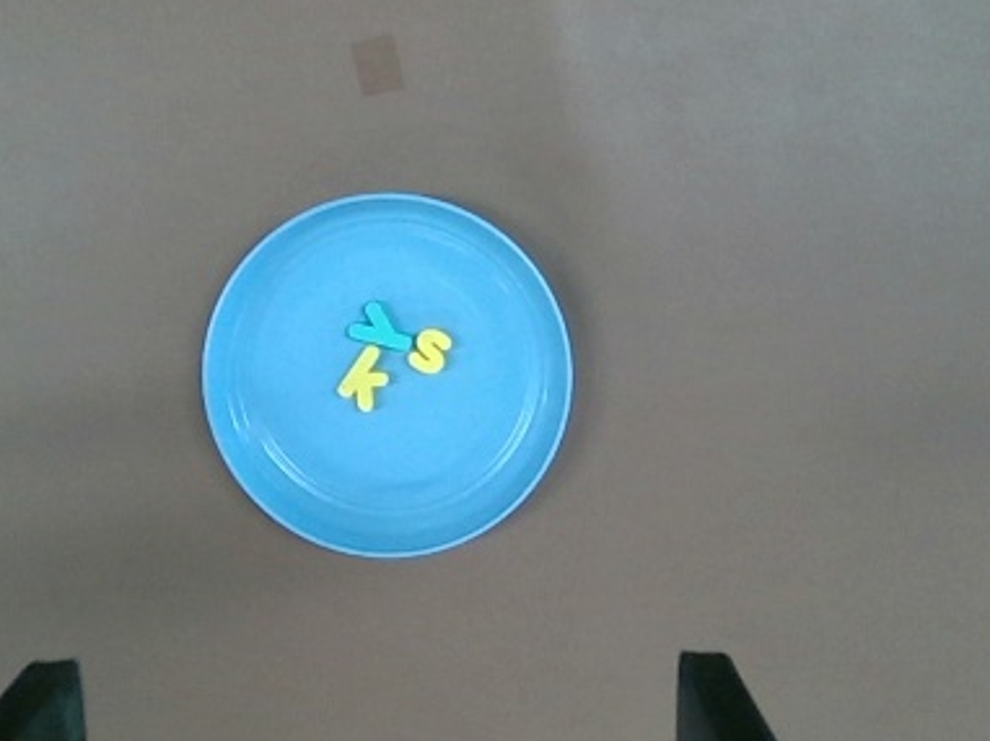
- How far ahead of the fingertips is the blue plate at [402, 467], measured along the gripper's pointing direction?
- 0.391 m
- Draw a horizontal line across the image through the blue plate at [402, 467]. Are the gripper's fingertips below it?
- yes
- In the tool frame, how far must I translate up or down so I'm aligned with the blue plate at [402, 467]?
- 0.068 m down
